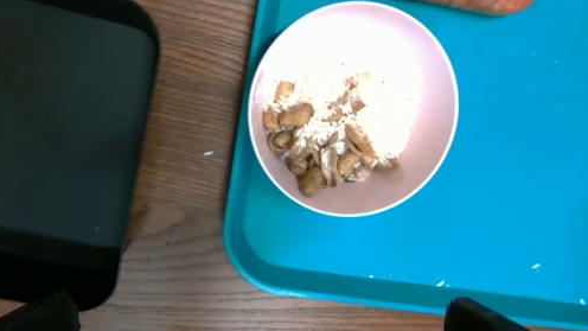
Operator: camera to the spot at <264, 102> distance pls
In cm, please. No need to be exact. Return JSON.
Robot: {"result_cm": 24}
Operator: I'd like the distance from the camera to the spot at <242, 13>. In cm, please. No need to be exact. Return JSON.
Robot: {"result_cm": 25}
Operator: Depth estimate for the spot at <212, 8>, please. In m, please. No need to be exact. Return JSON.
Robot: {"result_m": 0.24}
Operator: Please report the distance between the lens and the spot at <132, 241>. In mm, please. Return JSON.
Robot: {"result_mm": 260}
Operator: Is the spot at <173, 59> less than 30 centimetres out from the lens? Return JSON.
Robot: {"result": true}
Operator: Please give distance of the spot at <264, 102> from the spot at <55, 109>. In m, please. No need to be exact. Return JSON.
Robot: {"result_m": 0.13}
